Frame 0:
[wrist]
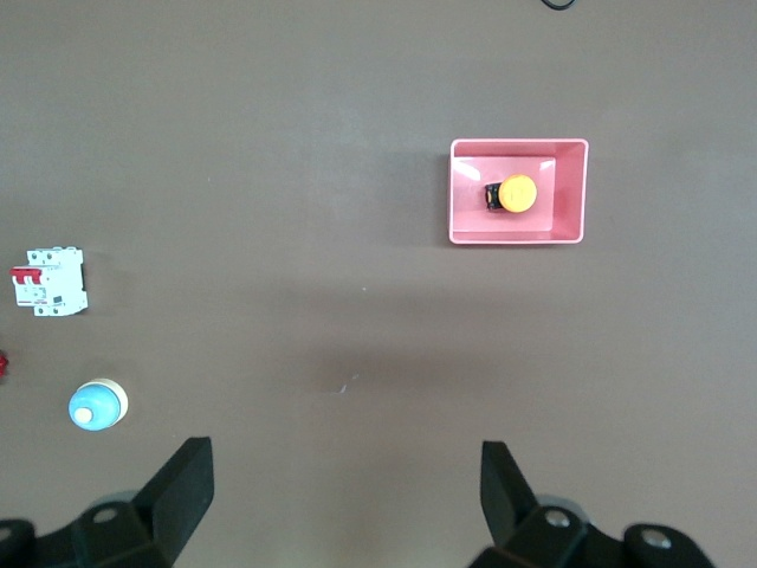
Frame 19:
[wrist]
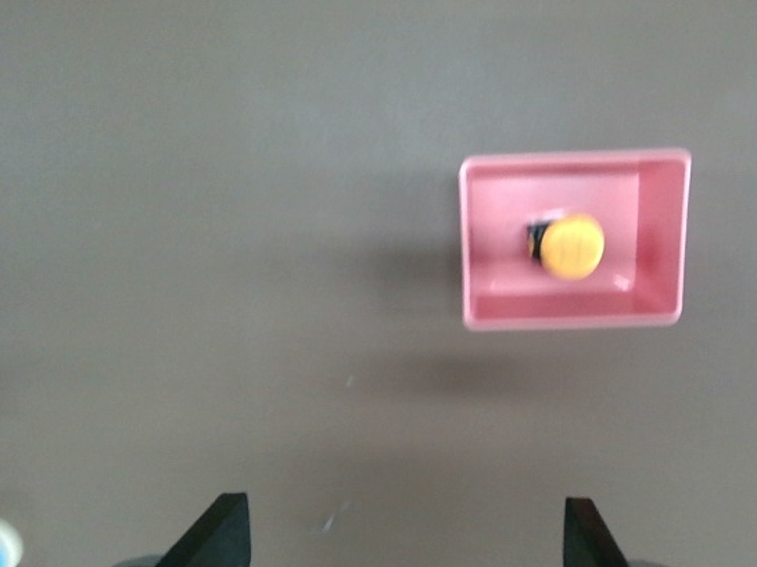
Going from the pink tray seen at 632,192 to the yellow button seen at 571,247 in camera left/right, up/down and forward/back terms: 2.5 in to the left, 2.0 in down and 2.9 in back.
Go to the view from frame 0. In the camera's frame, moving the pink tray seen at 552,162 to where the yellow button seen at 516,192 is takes 2.6 in to the left, 2.0 in down and 3.0 in back.
